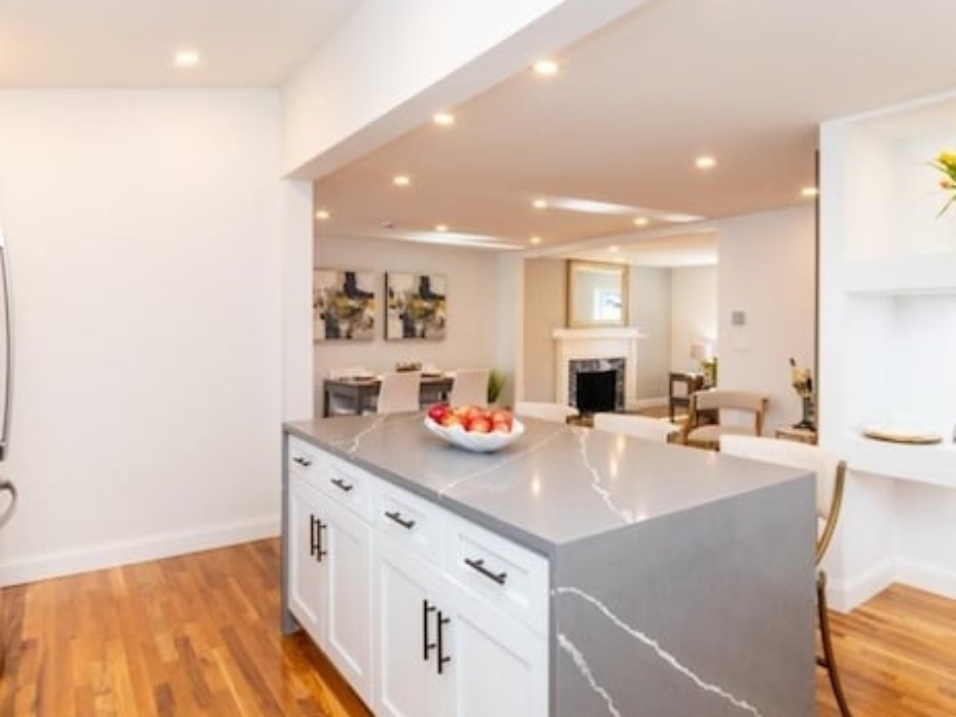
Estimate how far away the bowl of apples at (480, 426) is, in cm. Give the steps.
Opposite edges: (424, 424), (523, 431)
True size ≈ 35.0 cm
Size in the image = √((523 - 424)² + (431 - 424)²) = 99 px
Focal length ≈ 680 px
Depth = focal length × true size / size in the image = 680 × 35.0 / 99 = 240.4 cm
